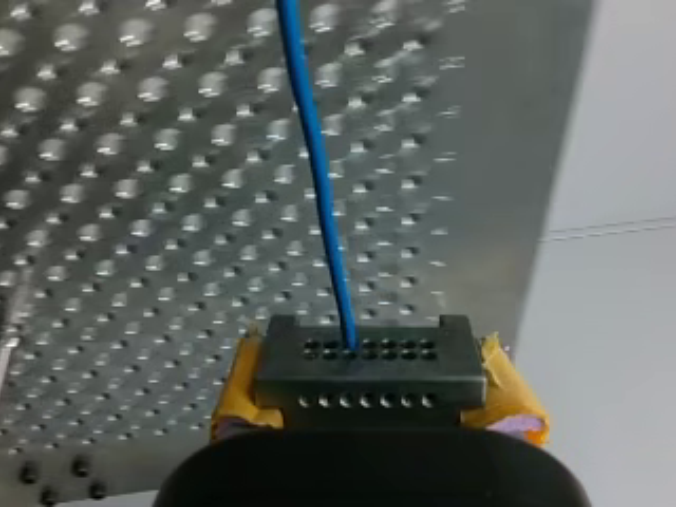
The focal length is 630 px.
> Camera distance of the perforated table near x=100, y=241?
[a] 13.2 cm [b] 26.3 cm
[b]
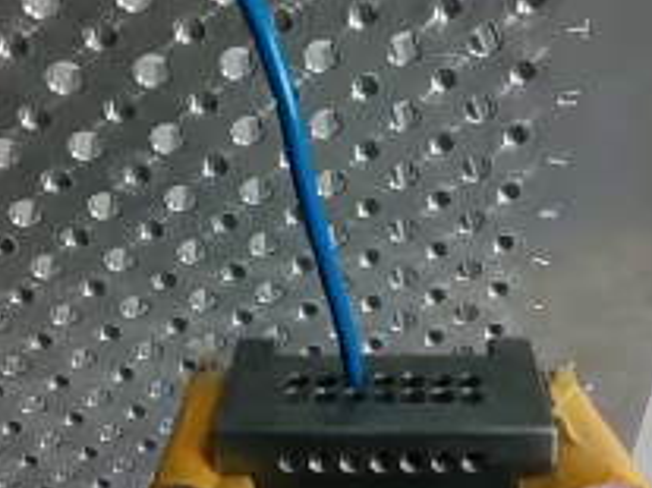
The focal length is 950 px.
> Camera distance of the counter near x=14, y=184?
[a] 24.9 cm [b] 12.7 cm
[a]
